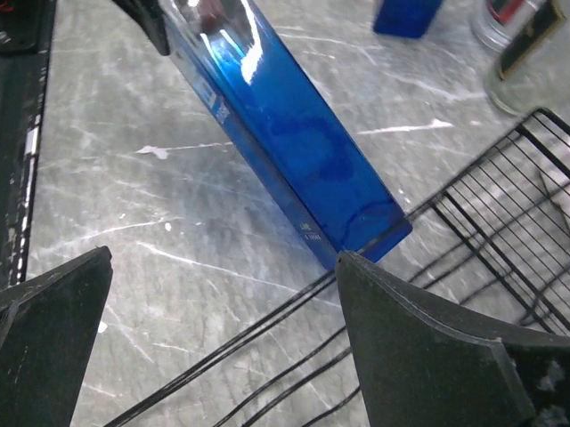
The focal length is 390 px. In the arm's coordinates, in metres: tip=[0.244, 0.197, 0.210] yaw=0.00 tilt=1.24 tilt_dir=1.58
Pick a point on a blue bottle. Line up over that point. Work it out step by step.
Blue bottle: at (403, 20)
Going straight down, the gripper lands at: (237, 316)
Error right in the image ≈ 0.182 m
Error up in the image ≈ 0.313 m
Image right, in the arm's axes = (cos(yaw), sin(yaw)) = (cos(0.00), sin(0.00)) = (1.000, 0.000)
Image up, in the arm's axes = (-sin(yaw), cos(yaw)) = (0.000, 1.000)
Move = error right · image right + error up · image up = 0.182 · (1.000, 0.000) + 0.313 · (0.000, 1.000) = (0.182, 0.313) m
New position = tip + move = (0.244, 0.197) + (0.182, 0.313) = (0.426, 0.510) m
Length of the move = √(0.182² + 0.313²) = 0.362 m
Lined up before the move (within 0.02 m)? 0.362 ≥ 0.02, so no
